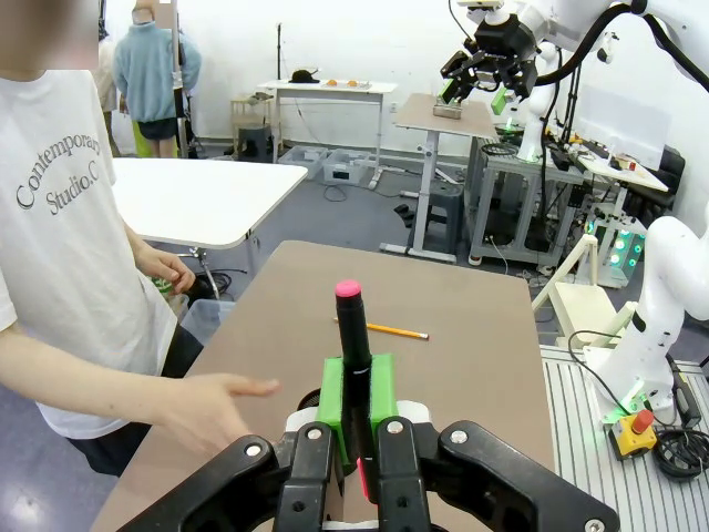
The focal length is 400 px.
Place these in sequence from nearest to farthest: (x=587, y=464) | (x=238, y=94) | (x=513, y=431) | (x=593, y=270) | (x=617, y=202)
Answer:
1. (x=513, y=431)
2. (x=587, y=464)
3. (x=593, y=270)
4. (x=617, y=202)
5. (x=238, y=94)

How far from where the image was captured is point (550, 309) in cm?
227.9

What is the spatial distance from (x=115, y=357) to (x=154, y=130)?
95.73 inches

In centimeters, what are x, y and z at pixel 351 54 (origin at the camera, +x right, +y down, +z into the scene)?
(-5.2, -224.8, 372.6)

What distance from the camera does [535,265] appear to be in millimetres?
2634

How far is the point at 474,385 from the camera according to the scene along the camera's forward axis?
639mm

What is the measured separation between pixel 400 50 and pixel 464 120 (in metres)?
1.782

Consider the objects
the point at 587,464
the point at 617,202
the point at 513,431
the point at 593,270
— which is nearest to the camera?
the point at 513,431

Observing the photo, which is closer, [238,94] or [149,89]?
[149,89]

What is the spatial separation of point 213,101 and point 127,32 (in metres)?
2.321

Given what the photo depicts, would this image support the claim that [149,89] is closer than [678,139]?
Yes

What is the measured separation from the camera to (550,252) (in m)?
2.521

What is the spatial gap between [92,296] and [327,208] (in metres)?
2.806

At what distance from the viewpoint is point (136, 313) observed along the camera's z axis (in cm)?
65.0

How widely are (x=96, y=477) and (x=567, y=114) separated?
3.459m

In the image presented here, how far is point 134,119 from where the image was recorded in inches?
93.07

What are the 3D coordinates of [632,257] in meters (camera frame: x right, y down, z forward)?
(2.015, -0.117, 2.469)

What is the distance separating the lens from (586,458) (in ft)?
2.121

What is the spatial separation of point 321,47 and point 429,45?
3.611 ft

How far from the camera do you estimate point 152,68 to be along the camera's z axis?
2.122 meters

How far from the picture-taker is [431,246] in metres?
2.754

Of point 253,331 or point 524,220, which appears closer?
point 253,331

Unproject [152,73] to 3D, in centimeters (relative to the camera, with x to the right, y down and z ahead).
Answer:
(-132.5, -129.5, 215.0)
